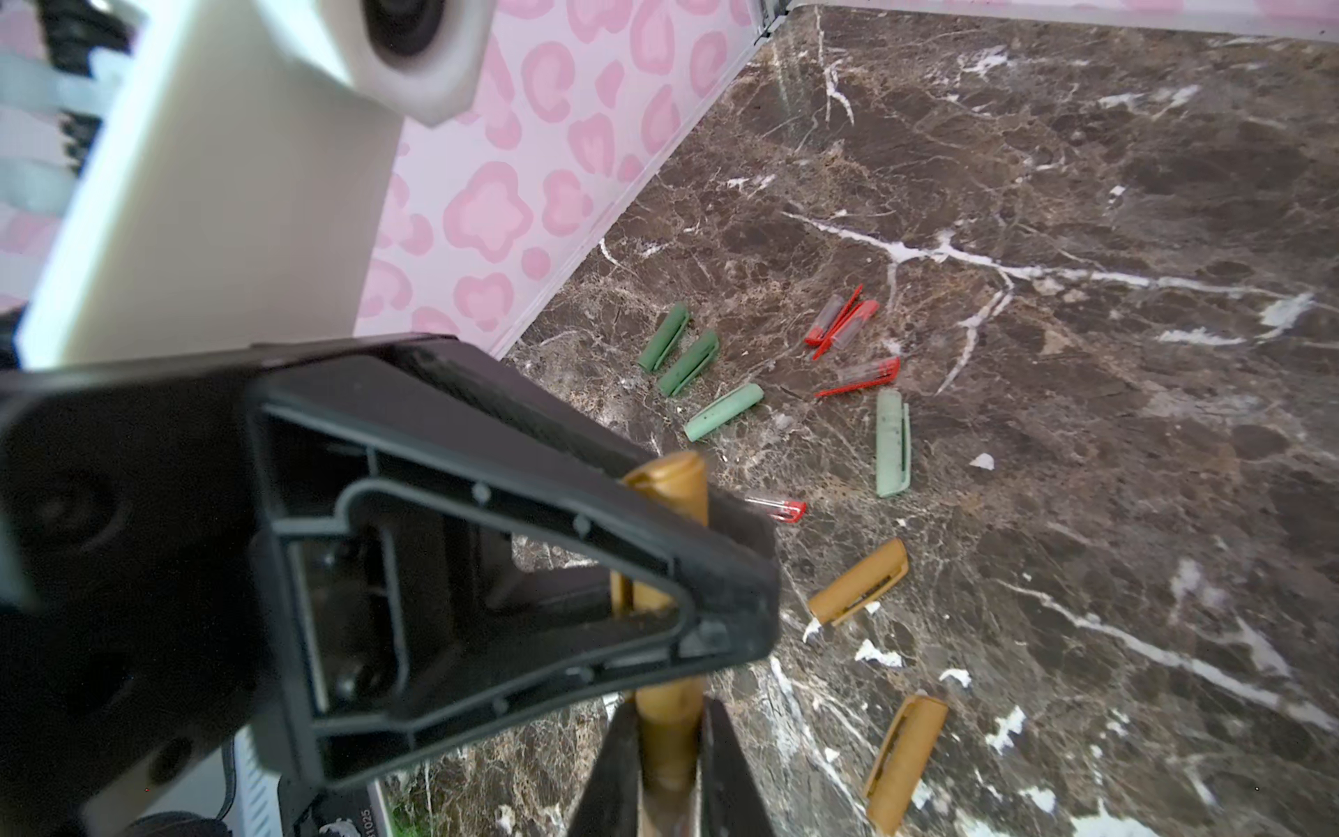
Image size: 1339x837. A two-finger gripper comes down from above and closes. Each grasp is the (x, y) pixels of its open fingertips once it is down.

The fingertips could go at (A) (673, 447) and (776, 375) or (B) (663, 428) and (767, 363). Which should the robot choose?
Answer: A

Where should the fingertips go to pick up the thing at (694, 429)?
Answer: [[676, 444], [775, 381]]

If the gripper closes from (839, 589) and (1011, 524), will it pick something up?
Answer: No

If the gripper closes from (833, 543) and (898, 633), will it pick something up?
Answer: Yes

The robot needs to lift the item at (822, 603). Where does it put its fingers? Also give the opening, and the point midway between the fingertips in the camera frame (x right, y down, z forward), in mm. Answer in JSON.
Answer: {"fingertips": [[797, 635], [928, 531]], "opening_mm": 87, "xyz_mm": [106, 82, 252]}

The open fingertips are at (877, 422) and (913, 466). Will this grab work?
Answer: No

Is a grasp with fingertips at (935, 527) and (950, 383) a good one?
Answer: No

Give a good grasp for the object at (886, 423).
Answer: [[884, 518], [897, 382]]

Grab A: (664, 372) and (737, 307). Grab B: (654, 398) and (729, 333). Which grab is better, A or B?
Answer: B

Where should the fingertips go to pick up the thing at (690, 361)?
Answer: [[651, 405], [734, 328]]

